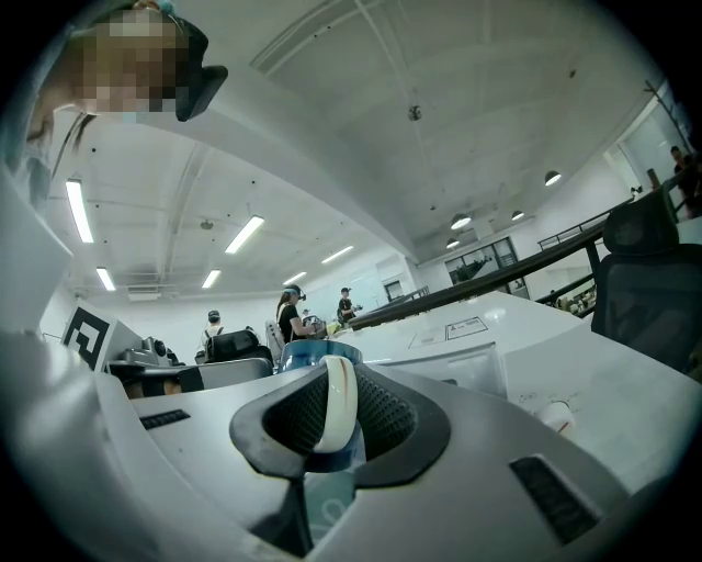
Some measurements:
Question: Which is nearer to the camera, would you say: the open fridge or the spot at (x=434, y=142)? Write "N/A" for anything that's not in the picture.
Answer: N/A

Question: So which is further, the spot at (x=204, y=308) or the spot at (x=423, y=149)?
Answer: The spot at (x=204, y=308), it's more distant.

